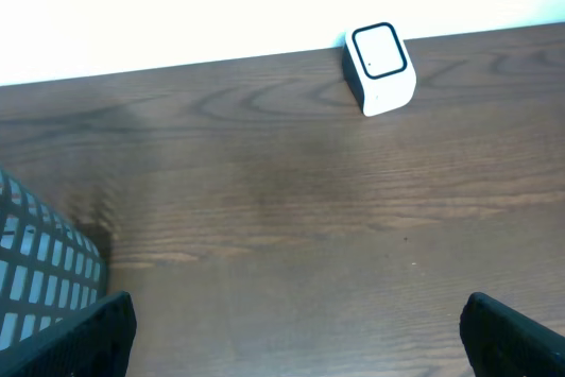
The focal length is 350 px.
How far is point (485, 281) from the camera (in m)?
0.464
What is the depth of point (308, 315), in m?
0.446
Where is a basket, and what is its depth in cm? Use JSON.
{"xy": [30, 270], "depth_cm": 28.8}
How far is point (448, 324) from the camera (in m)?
0.442
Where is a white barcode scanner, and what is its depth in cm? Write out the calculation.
Pixel: (379, 71)
Edge pixels: (364, 27), (391, 108)
Size in pixels = sqrt((391 - 364)^2 + (108 - 27)^2) = 85 px
Real size: about 13.3 cm
Depth = focal length * real size / size in pixels = 350 * 13.3 / 85 = 54.8 cm
